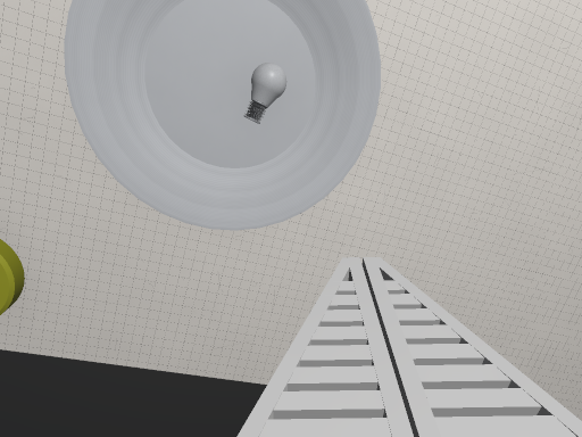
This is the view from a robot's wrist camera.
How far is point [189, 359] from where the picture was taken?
About 40.0 centimetres
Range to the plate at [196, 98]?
About 32.7 centimetres
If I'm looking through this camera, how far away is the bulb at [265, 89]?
About 30.7 centimetres
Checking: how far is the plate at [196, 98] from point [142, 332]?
About 24.3 centimetres
